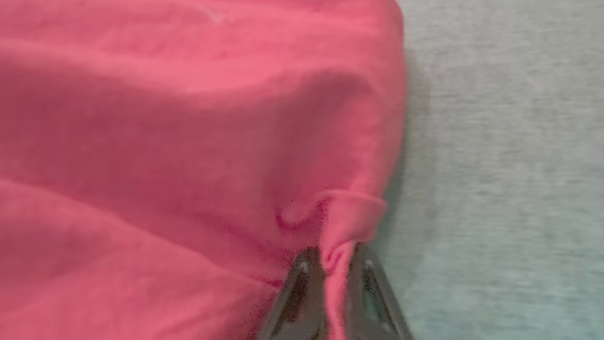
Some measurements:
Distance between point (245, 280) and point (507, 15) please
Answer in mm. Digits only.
125
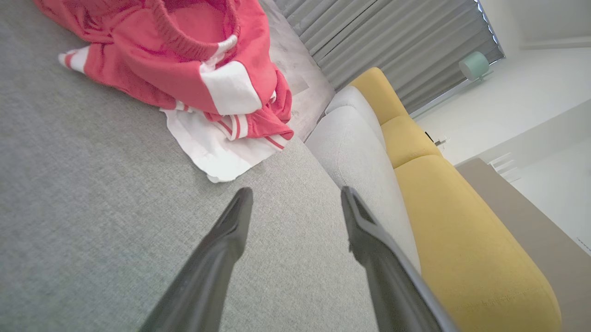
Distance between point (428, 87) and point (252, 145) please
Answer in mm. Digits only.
3732
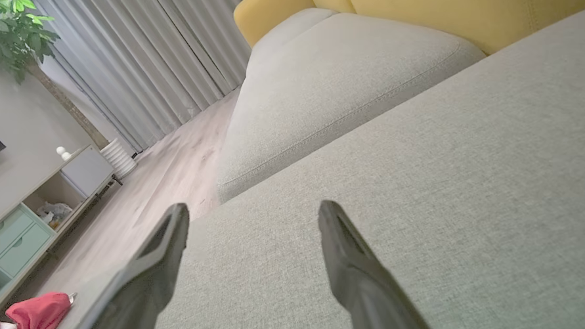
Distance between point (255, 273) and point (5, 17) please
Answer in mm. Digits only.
3493
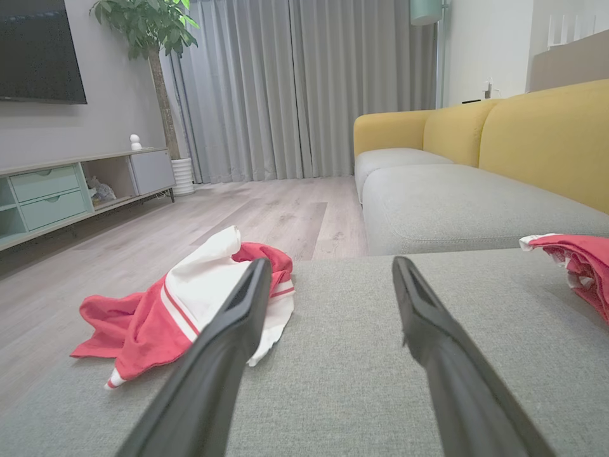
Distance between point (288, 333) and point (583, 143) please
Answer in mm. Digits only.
1038
